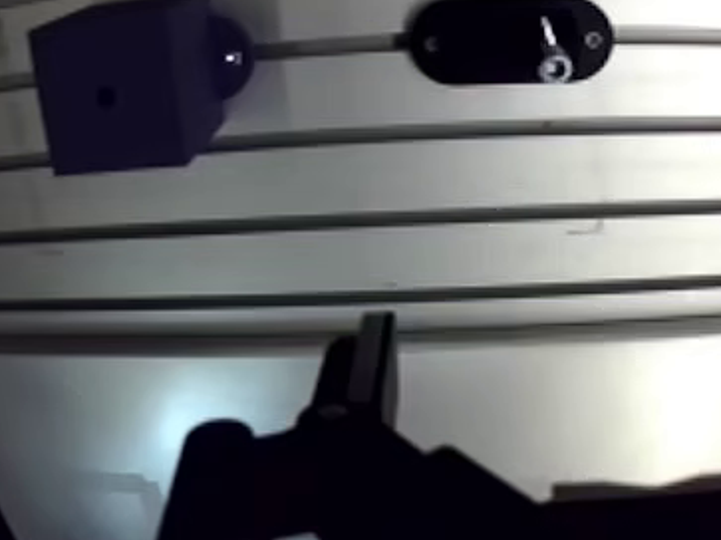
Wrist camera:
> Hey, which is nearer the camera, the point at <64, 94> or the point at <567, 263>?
point at <64, 94>
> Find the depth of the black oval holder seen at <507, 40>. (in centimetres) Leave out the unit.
36.3
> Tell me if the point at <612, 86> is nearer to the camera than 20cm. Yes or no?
no
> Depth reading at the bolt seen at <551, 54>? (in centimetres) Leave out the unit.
33.2
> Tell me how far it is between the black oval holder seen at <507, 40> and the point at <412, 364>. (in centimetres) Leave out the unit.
20.3
